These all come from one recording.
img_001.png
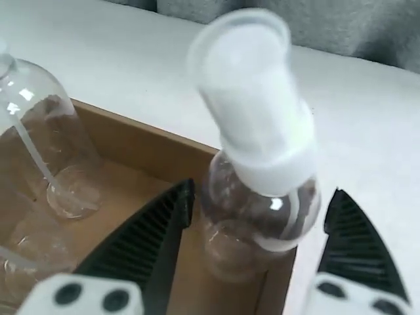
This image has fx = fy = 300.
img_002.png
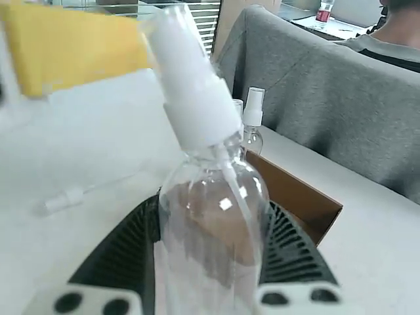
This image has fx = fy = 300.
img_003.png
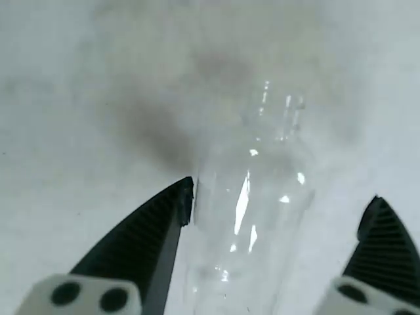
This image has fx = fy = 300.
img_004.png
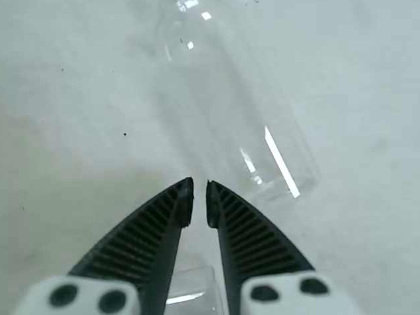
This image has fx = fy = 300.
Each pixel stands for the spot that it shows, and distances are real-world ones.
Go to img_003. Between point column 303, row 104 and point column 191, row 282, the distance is 11.6 centimeters.
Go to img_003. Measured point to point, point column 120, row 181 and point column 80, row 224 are 3.3 centimeters apart.
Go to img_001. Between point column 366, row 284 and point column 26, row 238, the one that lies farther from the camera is point column 26, row 238.
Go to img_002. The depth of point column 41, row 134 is 42.4 centimeters.
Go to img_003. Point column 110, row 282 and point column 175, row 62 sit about 8.7 centimeters from each other.
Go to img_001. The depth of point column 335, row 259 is 8.3 centimeters.
